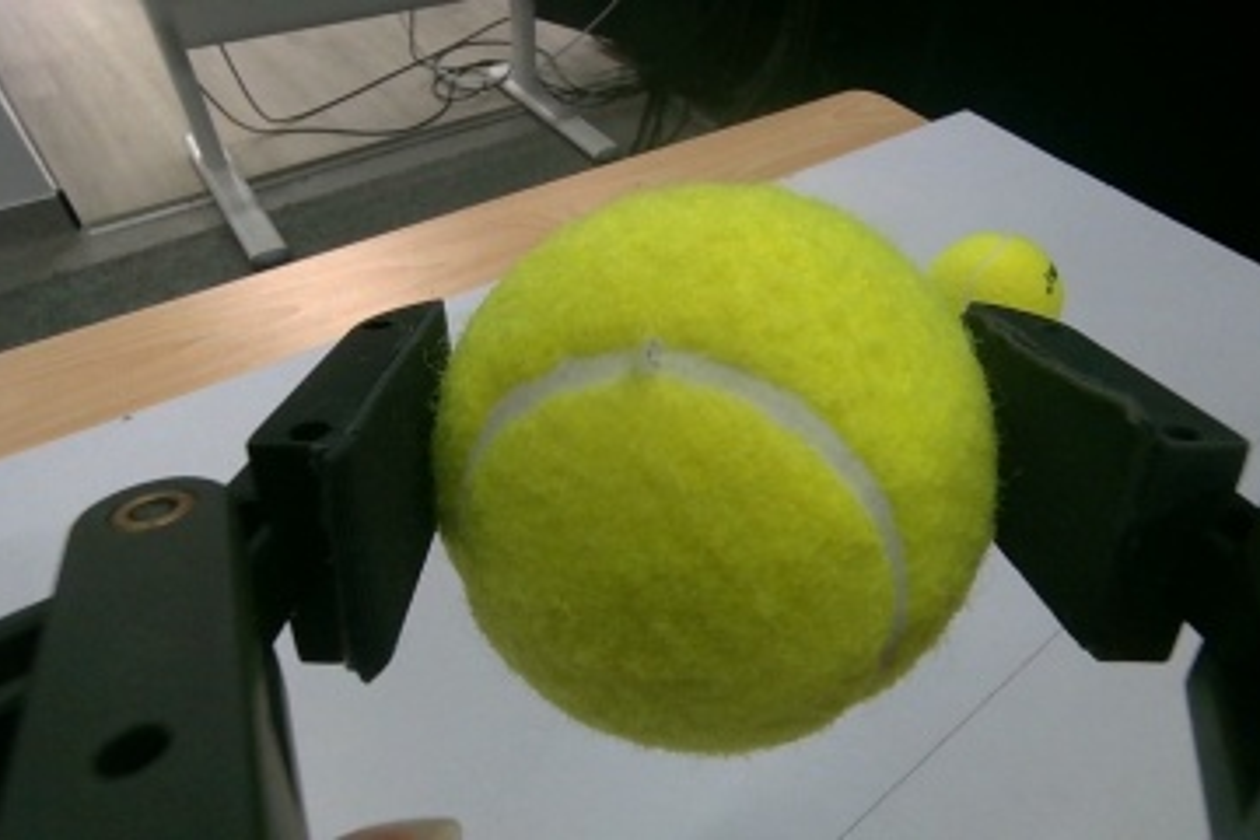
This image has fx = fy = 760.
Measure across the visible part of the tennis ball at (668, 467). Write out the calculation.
True span: about 6.6 cm
Opposite edges: (435, 467), (992, 467)
Apparent span = 992 - 435 = 557 px
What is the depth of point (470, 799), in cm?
23.7
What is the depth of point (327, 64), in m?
2.124
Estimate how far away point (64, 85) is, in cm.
192.3
